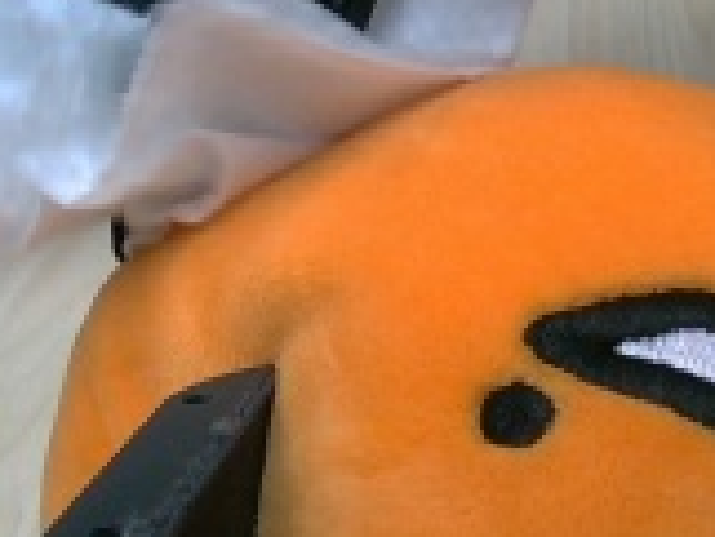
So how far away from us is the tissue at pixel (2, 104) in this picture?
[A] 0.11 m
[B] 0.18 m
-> A
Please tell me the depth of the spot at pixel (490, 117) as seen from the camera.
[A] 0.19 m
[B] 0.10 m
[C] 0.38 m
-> B
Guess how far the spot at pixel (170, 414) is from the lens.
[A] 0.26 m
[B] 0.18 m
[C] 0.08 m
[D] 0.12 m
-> C
